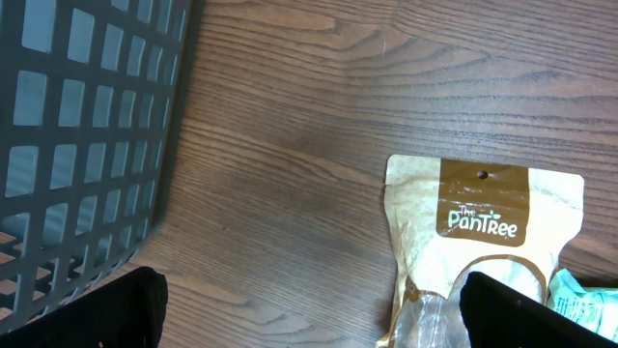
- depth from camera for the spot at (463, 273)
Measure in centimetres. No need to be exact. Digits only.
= 25
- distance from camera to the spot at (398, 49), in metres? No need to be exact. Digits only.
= 0.27
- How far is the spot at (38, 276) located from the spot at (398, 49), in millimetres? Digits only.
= 303
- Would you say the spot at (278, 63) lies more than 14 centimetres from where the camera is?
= yes
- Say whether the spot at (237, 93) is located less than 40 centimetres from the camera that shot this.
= yes
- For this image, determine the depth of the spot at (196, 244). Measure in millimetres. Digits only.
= 328
